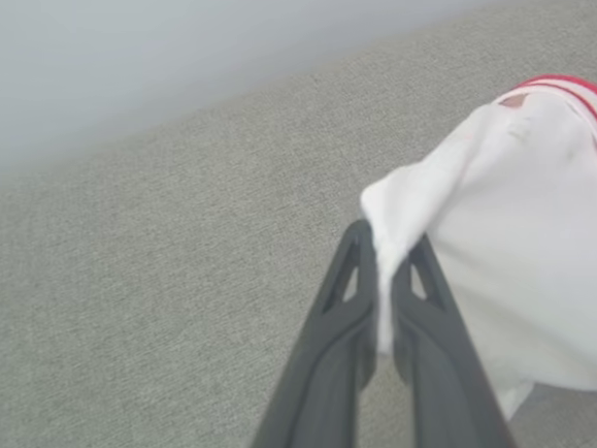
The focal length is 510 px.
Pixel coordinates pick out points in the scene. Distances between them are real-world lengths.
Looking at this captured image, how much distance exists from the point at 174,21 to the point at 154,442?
40.8 centimetres

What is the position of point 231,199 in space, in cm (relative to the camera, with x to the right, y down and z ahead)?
(-4.1, -1.6, 33.4)

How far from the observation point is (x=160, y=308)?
0.30 m

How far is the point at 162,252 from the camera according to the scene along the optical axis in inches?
12.67

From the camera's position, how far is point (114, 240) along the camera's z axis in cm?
34.0

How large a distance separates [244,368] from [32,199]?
22.2 cm

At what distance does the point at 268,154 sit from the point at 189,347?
138 millimetres

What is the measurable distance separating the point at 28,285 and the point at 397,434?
240 mm

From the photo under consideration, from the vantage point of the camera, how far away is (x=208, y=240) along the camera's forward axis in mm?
318

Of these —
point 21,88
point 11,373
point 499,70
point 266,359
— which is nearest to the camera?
point 266,359

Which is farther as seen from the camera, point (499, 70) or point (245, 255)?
point (499, 70)

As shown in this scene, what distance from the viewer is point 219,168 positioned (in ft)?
1.17

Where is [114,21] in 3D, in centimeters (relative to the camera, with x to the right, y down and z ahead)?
(-17.1, -19.2, 50.9)

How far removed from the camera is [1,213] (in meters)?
0.39

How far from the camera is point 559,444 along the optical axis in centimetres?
20.7

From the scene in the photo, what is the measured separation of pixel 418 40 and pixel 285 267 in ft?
0.78

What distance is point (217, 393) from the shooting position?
260 mm

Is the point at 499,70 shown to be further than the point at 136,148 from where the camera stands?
No

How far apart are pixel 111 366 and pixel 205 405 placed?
0.06m

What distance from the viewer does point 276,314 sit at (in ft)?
0.91

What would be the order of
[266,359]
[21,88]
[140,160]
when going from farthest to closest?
1. [21,88]
2. [140,160]
3. [266,359]

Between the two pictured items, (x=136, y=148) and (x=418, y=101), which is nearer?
(x=418, y=101)

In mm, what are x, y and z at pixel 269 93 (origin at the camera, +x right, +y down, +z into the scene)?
(-23, -105, 415)
